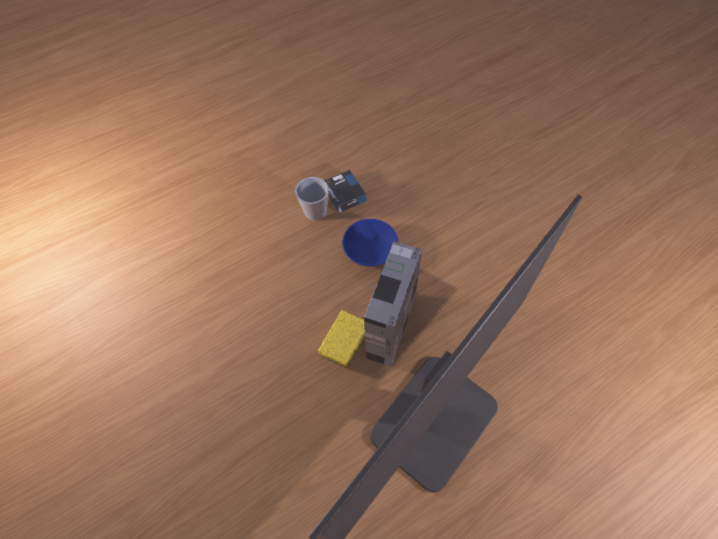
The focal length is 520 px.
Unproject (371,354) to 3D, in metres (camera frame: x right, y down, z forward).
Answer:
(0.027, 0.170, 1.039)

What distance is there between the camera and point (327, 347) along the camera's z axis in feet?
3.48

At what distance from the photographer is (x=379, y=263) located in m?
1.14

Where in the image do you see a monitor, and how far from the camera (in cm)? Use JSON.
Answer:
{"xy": [454, 419], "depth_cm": 99.6}

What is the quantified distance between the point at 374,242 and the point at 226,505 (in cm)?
61.5

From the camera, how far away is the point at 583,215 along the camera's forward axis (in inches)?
48.38

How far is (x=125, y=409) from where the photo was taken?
1.04 metres

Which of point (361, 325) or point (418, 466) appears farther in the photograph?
point (361, 325)

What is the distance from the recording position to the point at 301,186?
1209mm

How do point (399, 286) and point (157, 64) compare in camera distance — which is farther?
point (157, 64)

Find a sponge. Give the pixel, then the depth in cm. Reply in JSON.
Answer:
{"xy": [343, 339], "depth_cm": 106.8}

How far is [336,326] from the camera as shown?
108.2cm

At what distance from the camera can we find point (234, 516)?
937 millimetres

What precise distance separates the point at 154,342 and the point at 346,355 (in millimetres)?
404

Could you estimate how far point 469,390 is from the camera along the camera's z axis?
1.02m

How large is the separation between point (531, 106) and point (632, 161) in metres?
0.30

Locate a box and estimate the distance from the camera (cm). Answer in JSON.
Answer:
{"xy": [345, 191], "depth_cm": 124.8}

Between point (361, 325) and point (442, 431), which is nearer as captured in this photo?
point (442, 431)

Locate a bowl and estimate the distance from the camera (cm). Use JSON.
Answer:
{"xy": [369, 241], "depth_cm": 120.7}

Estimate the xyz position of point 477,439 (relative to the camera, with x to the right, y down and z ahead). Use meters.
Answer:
(0.226, 0.323, 0.977)

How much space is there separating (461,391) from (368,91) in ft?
2.86
